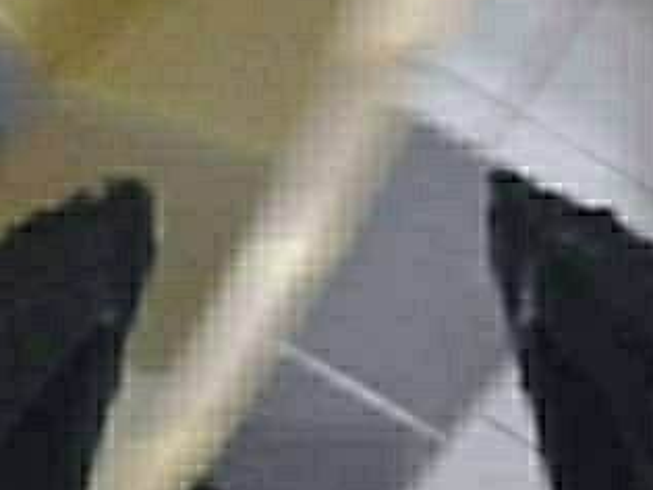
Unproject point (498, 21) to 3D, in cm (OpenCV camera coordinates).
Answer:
(12.7, -16.5, 98.0)

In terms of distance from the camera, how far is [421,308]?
113.3cm

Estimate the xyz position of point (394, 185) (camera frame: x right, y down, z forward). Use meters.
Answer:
(0.055, -0.047, 1.073)

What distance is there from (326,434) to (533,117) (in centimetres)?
37.9

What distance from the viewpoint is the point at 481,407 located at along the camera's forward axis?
1.175 metres

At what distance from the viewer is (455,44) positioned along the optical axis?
99.5cm

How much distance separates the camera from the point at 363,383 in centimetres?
119.1

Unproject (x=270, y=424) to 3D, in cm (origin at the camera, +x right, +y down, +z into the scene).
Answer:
(-5.1, 16.4, 125.0)

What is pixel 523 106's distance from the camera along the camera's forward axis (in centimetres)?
101.3

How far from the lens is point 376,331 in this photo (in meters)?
1.159

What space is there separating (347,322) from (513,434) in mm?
176

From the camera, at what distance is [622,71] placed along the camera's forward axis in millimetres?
979

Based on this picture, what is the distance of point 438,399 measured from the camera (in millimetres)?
1181

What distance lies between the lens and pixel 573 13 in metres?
0.964

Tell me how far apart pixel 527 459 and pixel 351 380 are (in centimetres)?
16.9
